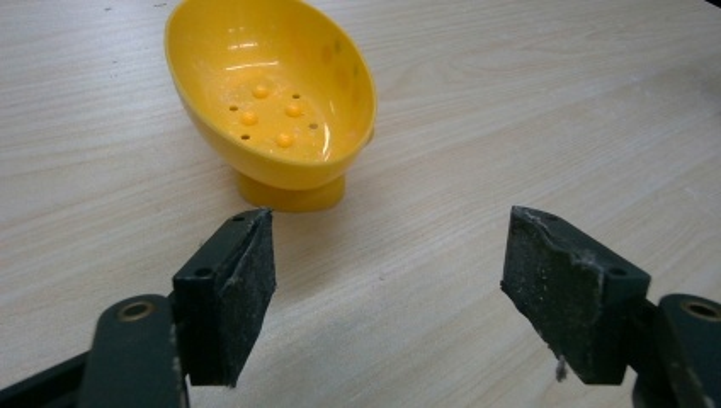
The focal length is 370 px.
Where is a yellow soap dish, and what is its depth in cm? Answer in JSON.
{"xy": [272, 94], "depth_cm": 18.2}
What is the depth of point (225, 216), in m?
0.16
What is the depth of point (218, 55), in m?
0.18
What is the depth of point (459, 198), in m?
0.20
